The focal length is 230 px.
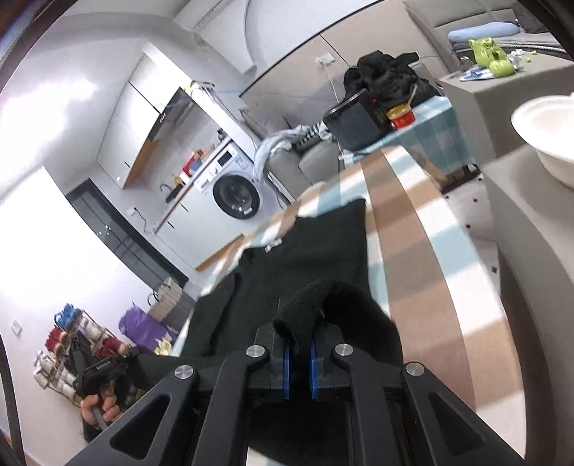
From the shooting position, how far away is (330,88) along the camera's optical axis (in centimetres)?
230.7

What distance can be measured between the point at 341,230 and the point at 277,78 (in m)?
2.779

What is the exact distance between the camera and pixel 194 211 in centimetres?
284.5

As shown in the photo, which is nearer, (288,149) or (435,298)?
(435,298)

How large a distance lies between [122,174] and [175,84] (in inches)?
79.24

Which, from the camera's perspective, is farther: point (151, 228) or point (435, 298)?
point (151, 228)

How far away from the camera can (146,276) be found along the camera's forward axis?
3155 mm

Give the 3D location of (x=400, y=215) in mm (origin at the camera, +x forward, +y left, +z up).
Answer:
(326, -176, 29)

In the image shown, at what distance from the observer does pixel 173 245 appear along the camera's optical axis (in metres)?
3.409

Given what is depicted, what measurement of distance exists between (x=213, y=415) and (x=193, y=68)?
2.849 m

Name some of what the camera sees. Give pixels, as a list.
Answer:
- shoe rack [56, 338]
- white bowl [553, 136]

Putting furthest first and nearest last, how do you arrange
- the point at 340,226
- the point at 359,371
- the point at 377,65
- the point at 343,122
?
the point at 377,65
the point at 343,122
the point at 340,226
the point at 359,371

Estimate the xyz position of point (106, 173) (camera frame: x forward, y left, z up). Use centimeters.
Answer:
(307.5, 324.8, 113.9)

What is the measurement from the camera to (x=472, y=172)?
0.829m

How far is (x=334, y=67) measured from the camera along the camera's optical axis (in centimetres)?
216.0

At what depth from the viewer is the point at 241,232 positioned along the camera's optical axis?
2.819 meters

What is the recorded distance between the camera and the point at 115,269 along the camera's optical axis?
1.962m

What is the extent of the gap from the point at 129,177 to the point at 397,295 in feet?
13.602
